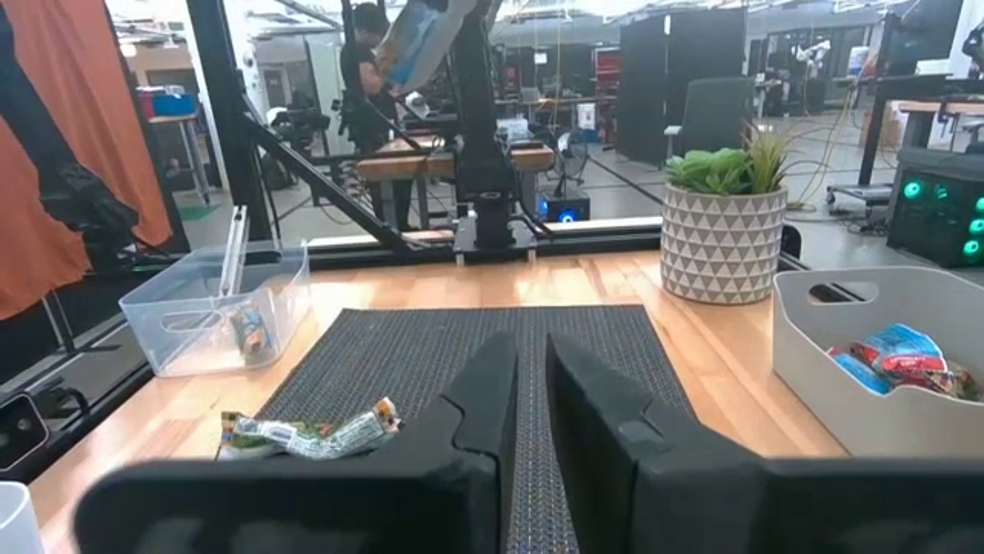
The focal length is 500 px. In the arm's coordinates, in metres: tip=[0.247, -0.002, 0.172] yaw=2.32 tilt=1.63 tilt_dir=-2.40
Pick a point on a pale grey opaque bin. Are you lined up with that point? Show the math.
Pale grey opaque bin: at (910, 422)
Going straight down, the gripper lands: below the picture
Error right in the picture ≈ 0.218 m
Error up in the picture ≈ 0.141 m
Picture right, in the arm's axes = (cos(yaw), sin(yaw)) = (cos(2.32), sin(2.32)) = (-0.681, 0.732)
Picture up, in the arm's axes = (-sin(yaw), cos(yaw)) = (-0.732, -0.681)
Move = error right × picture right + error up × picture up = 0.218 × (-0.681, 0.732) + 0.141 × (-0.732, -0.681) = (-0.252, 0.064) m
Target = tip + move = (0.247, -0.002) + (-0.252, 0.064) = (-0.005, 0.062) m
Length of the move = √((-0.252)² + 0.064²) = 0.260 m
Lined up (within 0.02 m)? 0.260 ≥ 0.02, so no
